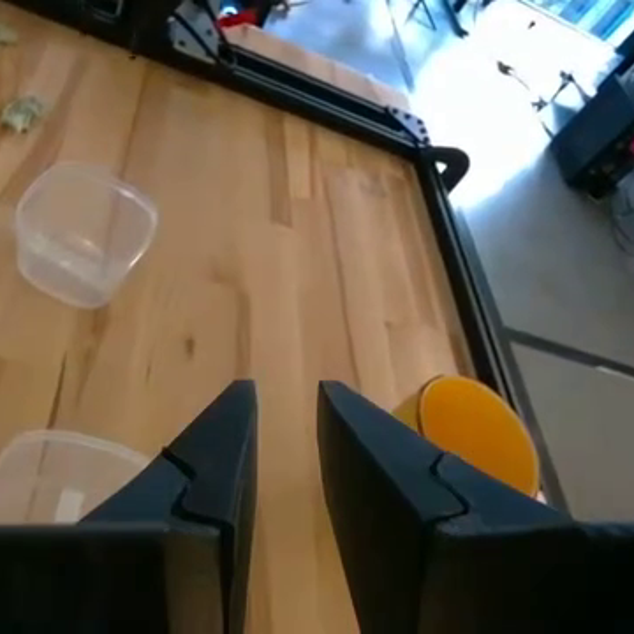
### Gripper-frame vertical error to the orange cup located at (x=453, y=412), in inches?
down by 4.9

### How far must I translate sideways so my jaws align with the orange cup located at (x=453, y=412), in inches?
right by 4.6

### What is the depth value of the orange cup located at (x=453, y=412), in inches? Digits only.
13.8

